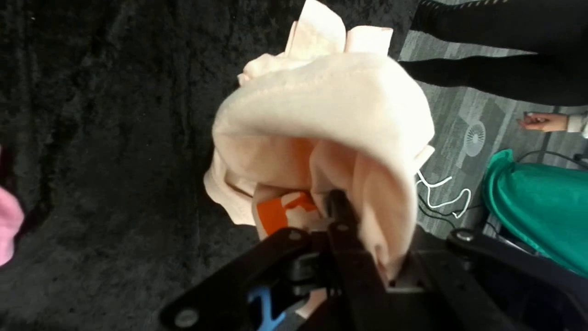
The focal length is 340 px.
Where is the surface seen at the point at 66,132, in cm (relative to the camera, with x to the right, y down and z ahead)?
(-16.7, -2.5, 24.5)

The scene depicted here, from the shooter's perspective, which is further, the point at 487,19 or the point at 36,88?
the point at 487,19

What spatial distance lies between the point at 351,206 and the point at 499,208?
7.330ft

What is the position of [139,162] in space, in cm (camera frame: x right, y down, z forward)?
(-12.8, -0.4, 27.5)

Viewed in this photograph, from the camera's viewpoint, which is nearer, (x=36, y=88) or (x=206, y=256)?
(x=36, y=88)

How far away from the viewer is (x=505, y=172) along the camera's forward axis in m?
2.051

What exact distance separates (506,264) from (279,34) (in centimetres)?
27.8

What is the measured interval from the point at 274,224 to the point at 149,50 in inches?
7.41

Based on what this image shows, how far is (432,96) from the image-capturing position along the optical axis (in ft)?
5.542

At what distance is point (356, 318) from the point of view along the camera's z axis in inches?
2.90

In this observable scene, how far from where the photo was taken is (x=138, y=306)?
0.970ft

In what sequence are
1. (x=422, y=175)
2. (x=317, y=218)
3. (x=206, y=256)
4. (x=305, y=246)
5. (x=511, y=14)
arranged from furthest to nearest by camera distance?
(x=422, y=175) > (x=511, y=14) > (x=206, y=256) > (x=317, y=218) > (x=305, y=246)

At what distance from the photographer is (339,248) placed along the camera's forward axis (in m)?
0.107

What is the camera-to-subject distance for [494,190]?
6.784 feet

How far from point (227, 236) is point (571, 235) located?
1.954 metres

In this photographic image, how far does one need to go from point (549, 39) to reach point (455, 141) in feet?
3.466

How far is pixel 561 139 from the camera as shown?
2536mm

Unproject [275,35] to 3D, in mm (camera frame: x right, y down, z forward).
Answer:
(-19, -125, 318)

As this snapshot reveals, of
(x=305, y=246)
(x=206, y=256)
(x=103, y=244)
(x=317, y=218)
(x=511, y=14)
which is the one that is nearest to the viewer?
(x=305, y=246)

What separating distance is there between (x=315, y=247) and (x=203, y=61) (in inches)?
8.72

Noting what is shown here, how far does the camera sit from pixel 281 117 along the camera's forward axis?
0.126 metres

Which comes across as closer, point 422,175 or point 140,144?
point 140,144

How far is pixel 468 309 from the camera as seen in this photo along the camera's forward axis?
7.8 cm
